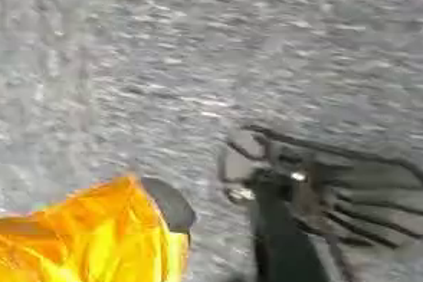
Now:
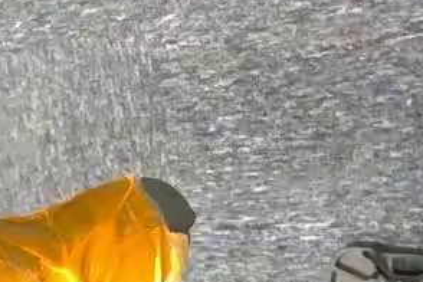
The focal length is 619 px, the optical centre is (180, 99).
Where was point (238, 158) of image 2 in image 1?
[156, 28]
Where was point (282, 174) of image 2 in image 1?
[196, 52]
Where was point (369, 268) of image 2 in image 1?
[257, 151]
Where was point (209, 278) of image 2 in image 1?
[110, 134]
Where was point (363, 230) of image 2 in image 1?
[259, 116]
